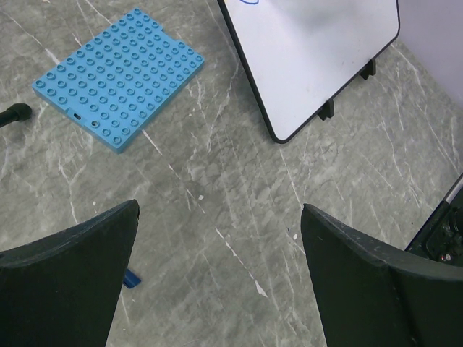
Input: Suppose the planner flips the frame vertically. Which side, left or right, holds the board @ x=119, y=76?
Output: left
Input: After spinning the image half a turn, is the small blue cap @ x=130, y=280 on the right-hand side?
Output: yes
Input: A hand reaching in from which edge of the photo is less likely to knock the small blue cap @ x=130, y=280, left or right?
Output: right
